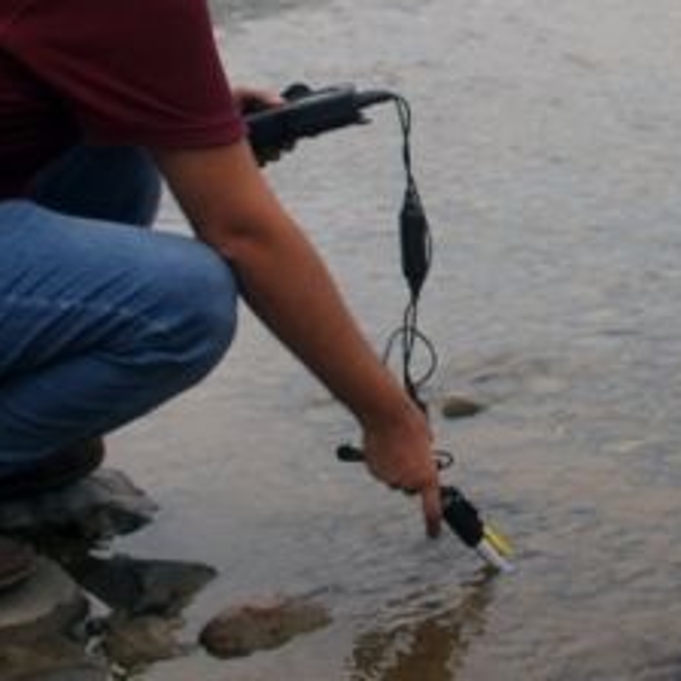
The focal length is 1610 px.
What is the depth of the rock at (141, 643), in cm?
242.4
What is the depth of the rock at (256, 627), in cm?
243.2
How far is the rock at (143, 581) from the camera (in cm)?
262.7
